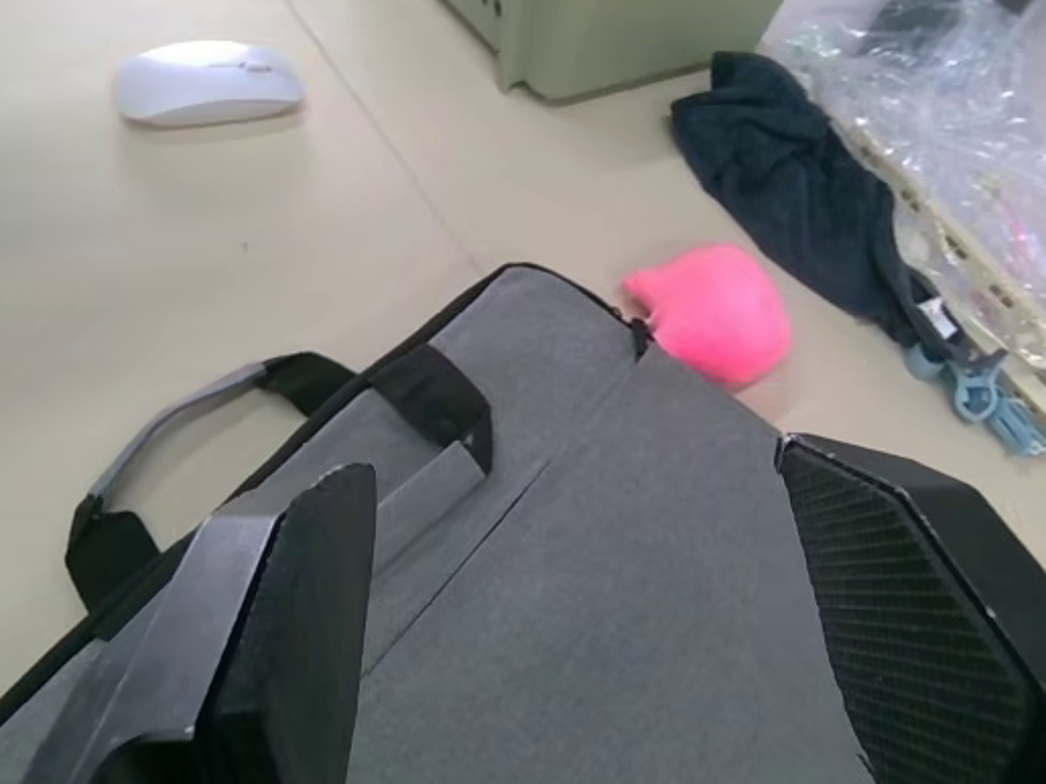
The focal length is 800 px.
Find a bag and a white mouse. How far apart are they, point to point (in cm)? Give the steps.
Bag: at (571, 648), depth ≈ 30.8 cm
White mouse: at (193, 84), depth ≈ 48.0 cm
Offset in the image plane ≈ 35.6 cm
Depth offset = 48.0 − 30.8 = 17.2 cm
Total distance = √(offset in the image plane² + depth offset²) = √(35.6² + 17.2²) = 39.5 cm
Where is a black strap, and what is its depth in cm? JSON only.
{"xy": [112, 547], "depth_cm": 32.2}
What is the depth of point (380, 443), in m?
0.32
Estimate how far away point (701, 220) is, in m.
0.56
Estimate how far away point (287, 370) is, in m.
0.39
